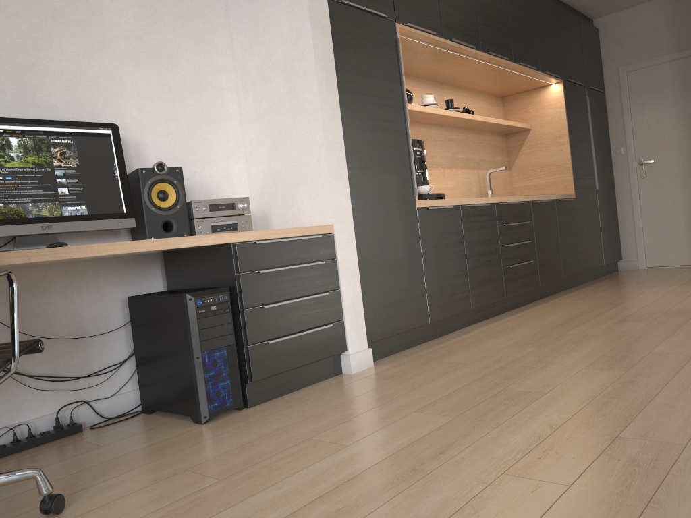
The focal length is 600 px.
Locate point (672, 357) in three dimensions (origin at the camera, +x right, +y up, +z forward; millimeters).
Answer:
(1400, -423, 2563)

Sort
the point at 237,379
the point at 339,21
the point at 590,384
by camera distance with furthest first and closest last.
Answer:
1. the point at 339,21
2. the point at 237,379
3. the point at 590,384

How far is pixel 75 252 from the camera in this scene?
1987 millimetres

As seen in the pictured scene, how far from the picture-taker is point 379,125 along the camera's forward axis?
3308mm

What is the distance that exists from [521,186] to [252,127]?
3.37 m

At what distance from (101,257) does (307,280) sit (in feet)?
2.99

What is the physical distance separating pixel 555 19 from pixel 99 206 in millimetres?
4590

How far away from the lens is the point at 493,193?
5.35 m

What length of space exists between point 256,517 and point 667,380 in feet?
5.32

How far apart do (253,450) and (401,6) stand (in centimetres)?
272

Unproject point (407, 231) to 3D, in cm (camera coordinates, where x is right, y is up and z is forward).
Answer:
(35, 16, 344)

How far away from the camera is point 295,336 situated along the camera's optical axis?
2.72 metres

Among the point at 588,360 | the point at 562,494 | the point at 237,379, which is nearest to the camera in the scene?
the point at 562,494

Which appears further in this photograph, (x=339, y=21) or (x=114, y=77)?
(x=339, y=21)

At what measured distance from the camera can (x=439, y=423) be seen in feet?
6.72

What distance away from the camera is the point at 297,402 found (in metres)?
2.55

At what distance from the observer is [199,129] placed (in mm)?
3119

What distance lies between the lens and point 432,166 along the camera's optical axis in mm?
4802

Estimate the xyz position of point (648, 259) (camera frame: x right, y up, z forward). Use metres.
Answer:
(3.17, 0.00, 6.28)

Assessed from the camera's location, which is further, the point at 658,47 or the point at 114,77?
the point at 658,47

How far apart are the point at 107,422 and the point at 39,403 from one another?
291 millimetres

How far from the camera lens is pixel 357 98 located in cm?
318

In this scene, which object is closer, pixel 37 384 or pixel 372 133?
pixel 37 384
